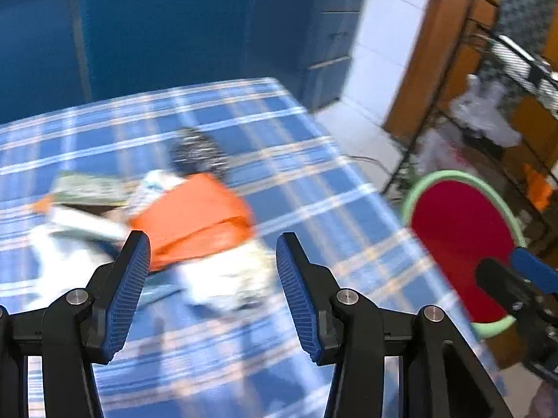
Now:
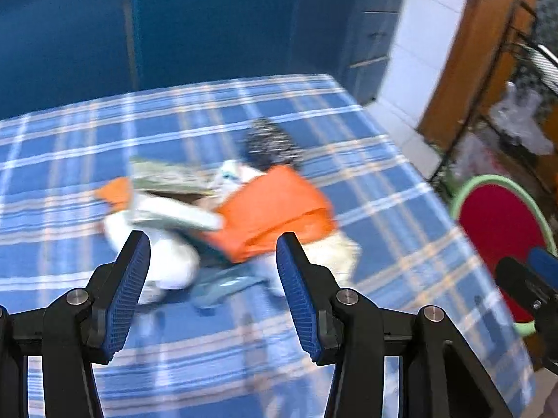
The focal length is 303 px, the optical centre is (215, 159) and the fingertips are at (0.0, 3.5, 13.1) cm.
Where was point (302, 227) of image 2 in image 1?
[213, 236]
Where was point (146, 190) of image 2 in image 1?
[62, 203]
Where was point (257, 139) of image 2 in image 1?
[181, 148]
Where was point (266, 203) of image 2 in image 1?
[178, 212]
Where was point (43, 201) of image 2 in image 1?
out of view
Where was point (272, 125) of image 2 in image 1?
[199, 134]
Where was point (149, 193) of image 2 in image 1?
[64, 206]
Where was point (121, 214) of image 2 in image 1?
[43, 226]
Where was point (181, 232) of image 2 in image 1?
[101, 242]
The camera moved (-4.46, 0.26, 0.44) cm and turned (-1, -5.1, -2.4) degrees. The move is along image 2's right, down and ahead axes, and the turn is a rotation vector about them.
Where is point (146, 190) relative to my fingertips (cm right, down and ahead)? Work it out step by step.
Match in image 1: (62, 203)
Lens distortion: too large to triangulate
Estimated depth ≈ 18.8 cm
Right of the camera = (x − centre x) × depth / focal length = (146 − 215) × 18.8 / 303 = -4.3 cm
Down from the camera = (y − centre y) × depth / focal length = (190 − 159) × 18.8 / 303 = 1.9 cm
Offset = (right, down, depth) − fingertips = (-4.3, 1.9, 18.8) − (0.0, 3.5, 13.1) = (-4.3, -1.6, 5.7) cm
Between the fingers? no
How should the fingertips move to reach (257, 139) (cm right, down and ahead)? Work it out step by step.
Match in image 1: (181, 148)
Lens distortion: small
With the camera's turn undone = (181, 148) rotated by (1, 5.1, 2.4) degrees = (209, 142)
Parallax in x = 209 − 257 = -48 px
Pixels from centre = 209 − 215 = -6 px
Depth = (focal length × move right − pixels from centre × move ahead) / parallax = (303 × (-4.46) − (-6) × 0.44) / (-48) = (-1351.38 − (-2.64)) / (-48) = -1348.74 / (-48) = 28.1 cm
Right of the camera = (x − centre x) × depth / focal length = (257 − 215) × 28.1 / 303 = 3.9 cm
Down from the camera = (y − centre y) × depth / focal length = (139 − 159) × 28.1 / 303 = -1.9 cm
Offset = (right, down, depth) − fingertips = (3.9, -1.9, 28.1) − (0.0, 3.5, 13.1) = (3.9, -5.4, 15.0) cm
Between the fingers? no
